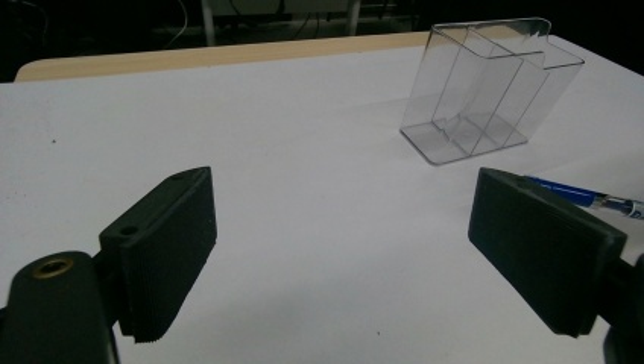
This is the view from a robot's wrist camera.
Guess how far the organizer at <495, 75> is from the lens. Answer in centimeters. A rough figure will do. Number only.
24
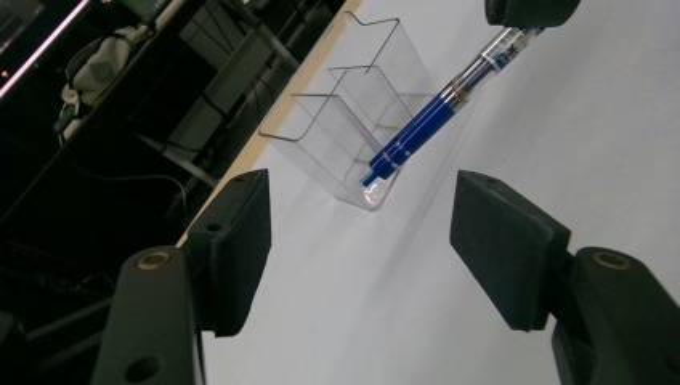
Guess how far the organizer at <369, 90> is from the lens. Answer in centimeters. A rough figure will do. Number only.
26
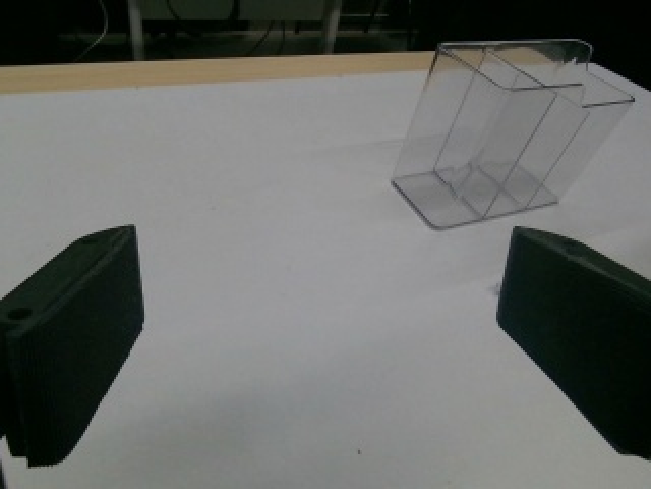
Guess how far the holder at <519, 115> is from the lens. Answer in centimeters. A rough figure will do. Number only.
24
